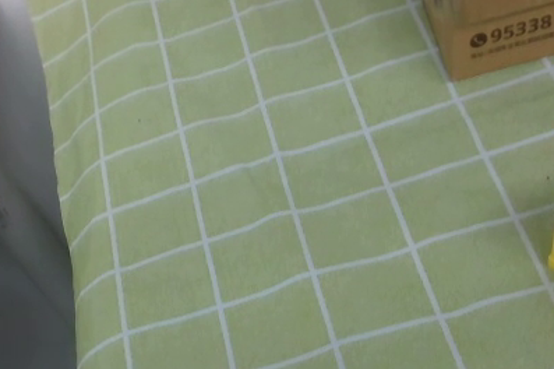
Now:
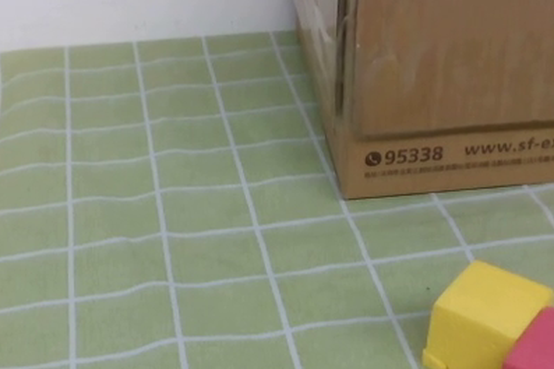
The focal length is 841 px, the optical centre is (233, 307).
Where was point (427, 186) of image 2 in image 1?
[538, 53]
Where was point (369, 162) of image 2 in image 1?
[474, 44]
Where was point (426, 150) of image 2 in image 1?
[533, 21]
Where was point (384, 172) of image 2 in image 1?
[491, 50]
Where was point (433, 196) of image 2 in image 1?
[545, 61]
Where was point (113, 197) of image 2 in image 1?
[221, 117]
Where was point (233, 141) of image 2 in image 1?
[327, 25]
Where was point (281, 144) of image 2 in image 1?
[377, 20]
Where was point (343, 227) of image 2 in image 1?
[454, 115]
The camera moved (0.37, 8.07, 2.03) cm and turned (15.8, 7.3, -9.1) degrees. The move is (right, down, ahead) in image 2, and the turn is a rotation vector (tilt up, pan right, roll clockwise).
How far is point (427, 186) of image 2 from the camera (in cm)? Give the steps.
In image 1: (538, 53)
Lens distortion: small
Corrected for the turn = (538, 53) rotated by (-15.8, -7.3, 9.1) degrees = (429, 335)
Disparity in y = 335 - 186 = 149 px
Pixels from centre = 335 - 307 = 28 px
Depth = (focal length * move down - pixels from centre * move ahead) / disparity = (841 * 8.07 - 28 * 2.03) / 149 = (6786.87 - 56.84) / 149 = 6730.03 / 149 = 45.2 cm
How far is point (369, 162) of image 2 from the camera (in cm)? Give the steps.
In image 1: (474, 44)
Lens distortion: small
Corrected for the turn = (474, 44) rotated by (-15.8, -7.3, 9.1) degrees = (372, 317)
Disparity in y = 317 - 162 = 155 px
Pixels from centre = 317 - 307 = 10 px
Depth = (focal length * move down - pixels from centre * move ahead) / disparity = (841 * 8.07 - 10 * 2.03) / 155 = (6786.87 - 20.3) / 155 = 6766.57 / 155 = 43.7 cm
